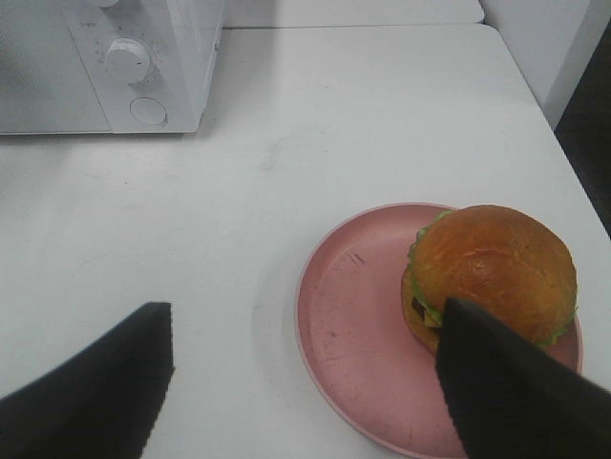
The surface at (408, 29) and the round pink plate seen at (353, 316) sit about 46.9 cm from each other.
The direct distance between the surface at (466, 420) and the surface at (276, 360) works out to 27.5 cm.
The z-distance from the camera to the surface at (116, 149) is 52.5 cm.
